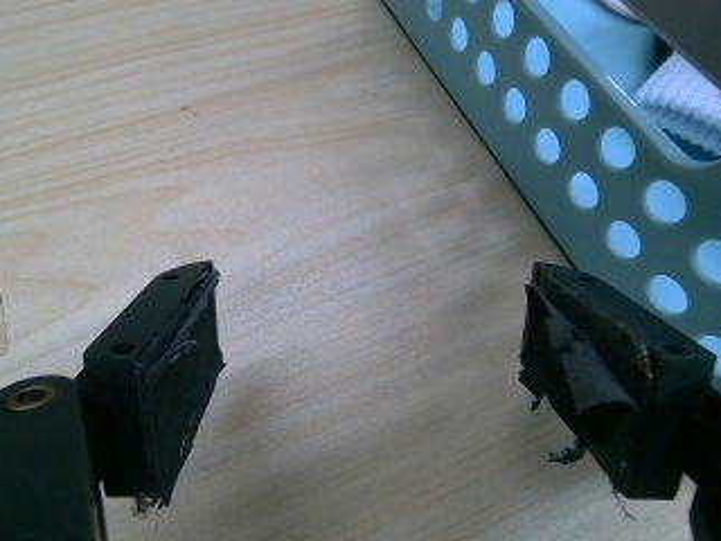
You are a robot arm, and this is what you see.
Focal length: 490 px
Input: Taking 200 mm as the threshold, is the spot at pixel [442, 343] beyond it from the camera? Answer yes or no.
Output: no
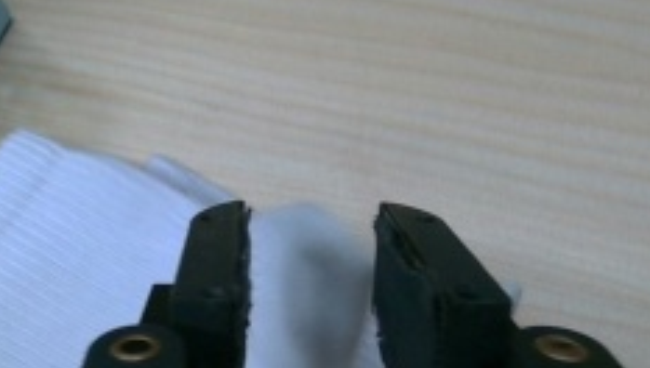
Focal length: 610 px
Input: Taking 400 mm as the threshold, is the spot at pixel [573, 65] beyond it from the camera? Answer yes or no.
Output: no
